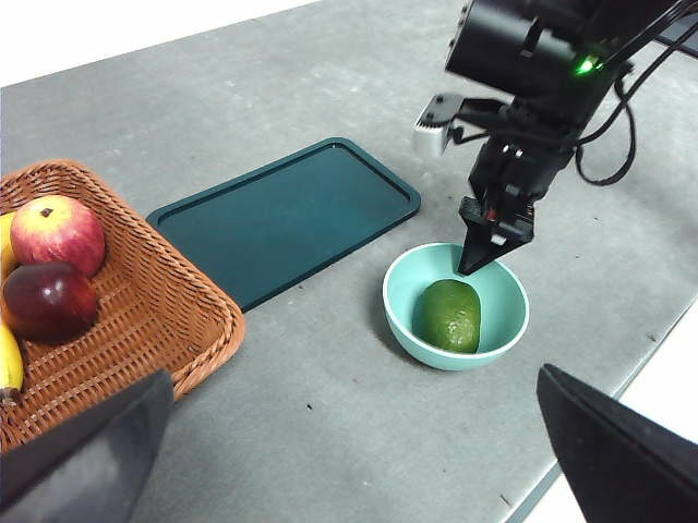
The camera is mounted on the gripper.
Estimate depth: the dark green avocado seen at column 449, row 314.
about 409 millimeters
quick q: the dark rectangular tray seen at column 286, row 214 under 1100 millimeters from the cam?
yes
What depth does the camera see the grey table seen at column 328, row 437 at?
about 381 millimeters
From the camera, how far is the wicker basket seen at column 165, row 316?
about 428 millimeters
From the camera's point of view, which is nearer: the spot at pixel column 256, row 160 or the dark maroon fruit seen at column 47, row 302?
the dark maroon fruit seen at column 47, row 302
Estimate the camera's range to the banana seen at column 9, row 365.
about 361 millimeters
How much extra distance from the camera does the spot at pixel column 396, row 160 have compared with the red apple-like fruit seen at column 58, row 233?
about 214 millimeters
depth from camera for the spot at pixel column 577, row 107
about 344 millimeters
